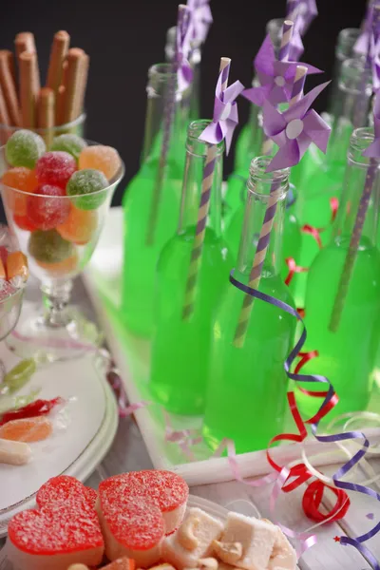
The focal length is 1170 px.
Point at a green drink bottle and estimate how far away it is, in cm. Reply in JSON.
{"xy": [266, 333], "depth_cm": 74.9}
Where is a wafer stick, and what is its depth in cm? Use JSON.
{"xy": [28, 88], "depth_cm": 86.9}
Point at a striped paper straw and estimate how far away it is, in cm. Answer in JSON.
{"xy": [264, 231], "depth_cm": 71.7}
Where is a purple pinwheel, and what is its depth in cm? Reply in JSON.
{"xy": [295, 130], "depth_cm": 70.2}
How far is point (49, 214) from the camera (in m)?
0.793
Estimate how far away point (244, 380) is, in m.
0.762
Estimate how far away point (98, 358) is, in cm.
87.0
